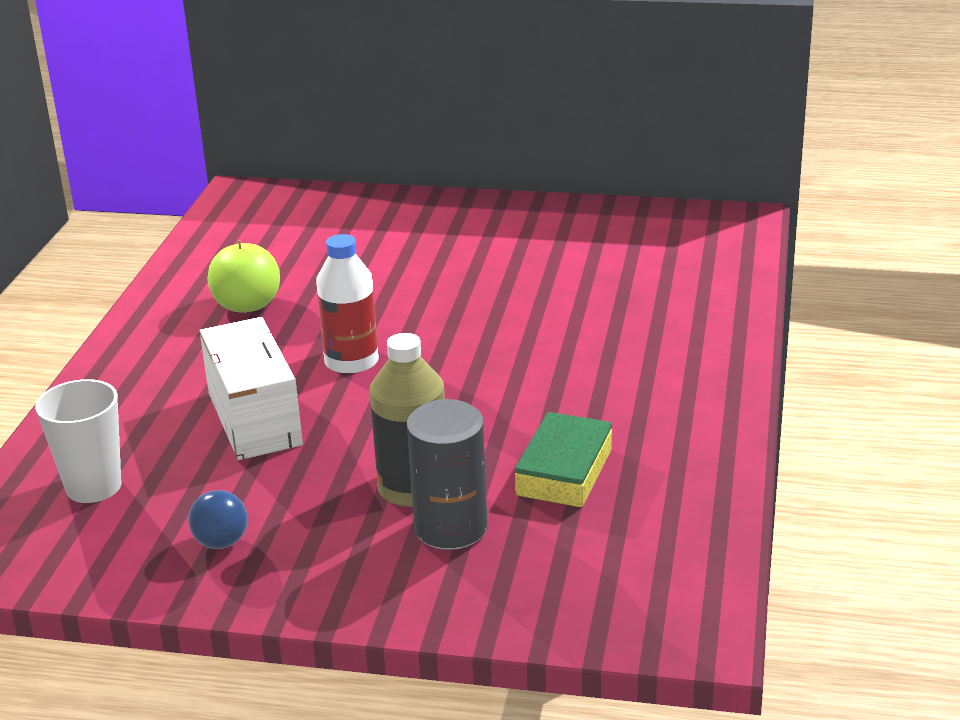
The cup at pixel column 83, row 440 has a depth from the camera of 1.44 metres.
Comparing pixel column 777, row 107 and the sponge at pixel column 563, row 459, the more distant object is pixel column 777, row 107.
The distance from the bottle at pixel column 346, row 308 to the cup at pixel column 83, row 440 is 0.32 metres.
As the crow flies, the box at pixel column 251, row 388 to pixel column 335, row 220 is 0.52 metres.
